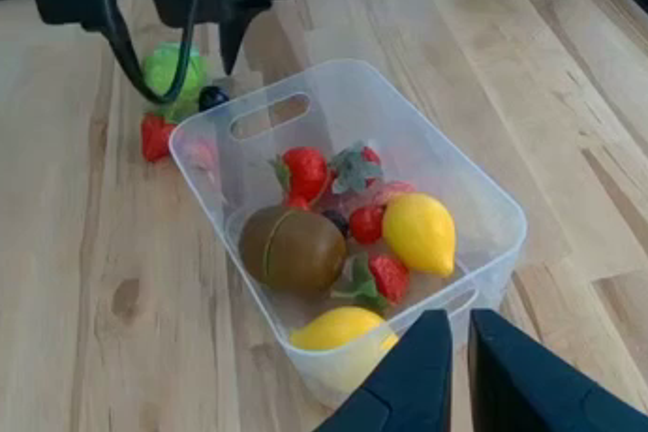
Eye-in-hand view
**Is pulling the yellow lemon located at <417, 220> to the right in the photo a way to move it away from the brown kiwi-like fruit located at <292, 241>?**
yes

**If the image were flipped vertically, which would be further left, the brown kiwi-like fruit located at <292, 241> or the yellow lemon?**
the brown kiwi-like fruit

